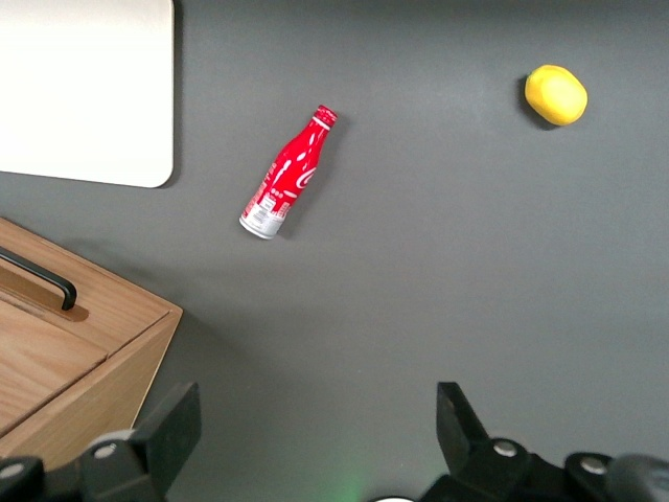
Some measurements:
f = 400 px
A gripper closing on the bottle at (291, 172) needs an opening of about 0.049 meters.
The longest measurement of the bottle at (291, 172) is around 0.185 meters.
